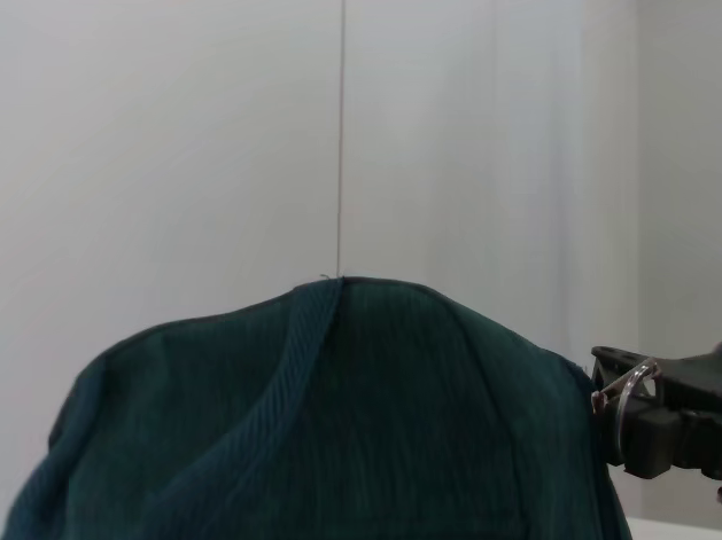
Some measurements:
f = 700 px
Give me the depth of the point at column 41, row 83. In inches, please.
Its depth is about 17.7 in.
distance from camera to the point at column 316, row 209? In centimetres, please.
Estimated at 67.0 cm.
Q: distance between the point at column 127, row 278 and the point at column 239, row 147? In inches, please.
Estimated: 6.2 in.
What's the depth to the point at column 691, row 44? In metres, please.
Its depth is about 1.614 m.
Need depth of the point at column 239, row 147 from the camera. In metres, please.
0.591 m, roughly.
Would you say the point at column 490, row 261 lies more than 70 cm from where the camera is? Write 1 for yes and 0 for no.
1
